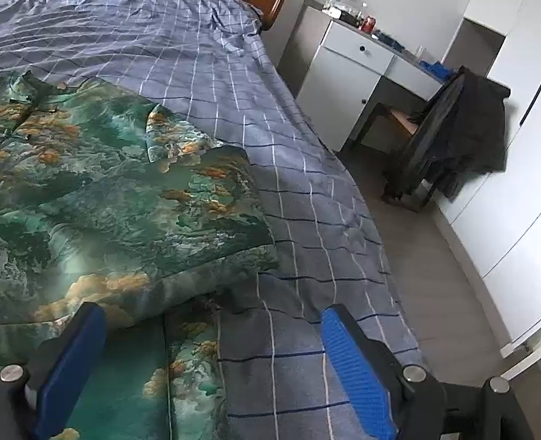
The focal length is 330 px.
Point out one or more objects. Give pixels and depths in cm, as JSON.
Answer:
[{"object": "chair", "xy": [459, 133], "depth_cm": 149.6}, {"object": "white desk", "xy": [358, 59], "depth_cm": 153.7}, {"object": "bed", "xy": [272, 144], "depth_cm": 53.8}]

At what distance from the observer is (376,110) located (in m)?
2.013

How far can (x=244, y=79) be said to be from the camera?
0.809m

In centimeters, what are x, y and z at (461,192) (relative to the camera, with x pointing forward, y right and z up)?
(189.2, 126.5, 16.9)

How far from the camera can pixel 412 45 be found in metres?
2.013

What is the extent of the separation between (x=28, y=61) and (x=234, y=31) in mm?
872

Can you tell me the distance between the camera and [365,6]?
1735 mm

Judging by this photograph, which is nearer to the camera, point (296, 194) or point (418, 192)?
point (296, 194)

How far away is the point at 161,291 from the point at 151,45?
84.6 centimetres

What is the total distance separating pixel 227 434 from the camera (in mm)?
182

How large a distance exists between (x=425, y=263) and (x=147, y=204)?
166.8 cm

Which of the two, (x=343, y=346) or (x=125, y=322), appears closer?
(x=343, y=346)

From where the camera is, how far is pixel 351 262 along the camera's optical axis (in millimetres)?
411

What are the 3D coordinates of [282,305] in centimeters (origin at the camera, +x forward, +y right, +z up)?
(32.3, 1.4, -8.5)

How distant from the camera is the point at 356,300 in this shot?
36.6 cm

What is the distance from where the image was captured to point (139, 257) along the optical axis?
0.222 meters

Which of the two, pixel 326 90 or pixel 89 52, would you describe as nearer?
pixel 89 52

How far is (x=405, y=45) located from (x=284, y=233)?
2269 mm
